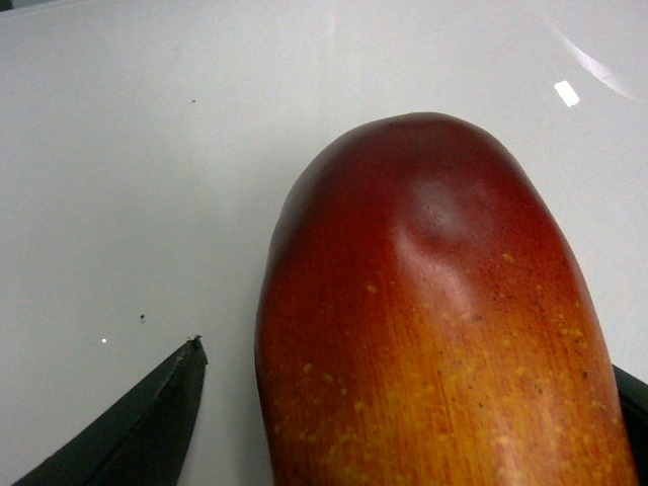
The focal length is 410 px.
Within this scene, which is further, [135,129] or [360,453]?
[135,129]

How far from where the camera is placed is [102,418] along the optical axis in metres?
0.072

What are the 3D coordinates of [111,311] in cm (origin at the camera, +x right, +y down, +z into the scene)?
(-5.8, 1.6, 10.7)

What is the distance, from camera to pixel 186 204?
120 mm

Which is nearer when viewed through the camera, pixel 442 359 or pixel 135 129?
pixel 442 359

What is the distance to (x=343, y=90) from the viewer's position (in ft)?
0.447

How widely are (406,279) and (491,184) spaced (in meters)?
0.025

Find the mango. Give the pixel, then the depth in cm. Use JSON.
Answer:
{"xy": [435, 334], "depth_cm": 6.1}

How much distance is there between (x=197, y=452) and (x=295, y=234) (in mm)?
56

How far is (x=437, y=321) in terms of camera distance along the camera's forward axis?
2.40 inches

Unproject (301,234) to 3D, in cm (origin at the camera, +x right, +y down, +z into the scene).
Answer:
(-0.6, -0.3, 7.4)

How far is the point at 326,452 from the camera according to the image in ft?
0.198

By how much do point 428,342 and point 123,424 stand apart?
0.054 meters

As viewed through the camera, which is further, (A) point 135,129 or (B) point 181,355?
(A) point 135,129

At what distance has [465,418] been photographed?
0.057 m

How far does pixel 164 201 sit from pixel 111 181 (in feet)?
0.063

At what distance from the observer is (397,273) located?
6.4 centimetres

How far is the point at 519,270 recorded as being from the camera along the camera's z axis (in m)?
0.066
